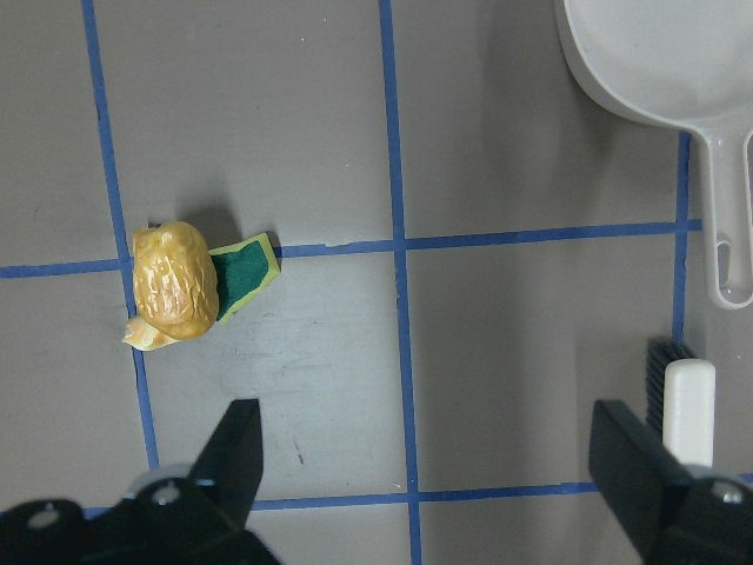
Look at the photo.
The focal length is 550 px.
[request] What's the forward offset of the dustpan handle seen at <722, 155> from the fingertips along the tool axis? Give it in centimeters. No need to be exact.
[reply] 25 cm.
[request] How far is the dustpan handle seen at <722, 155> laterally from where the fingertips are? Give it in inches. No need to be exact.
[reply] Right by 9 in.
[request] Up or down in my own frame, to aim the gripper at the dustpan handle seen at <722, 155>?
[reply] Up.
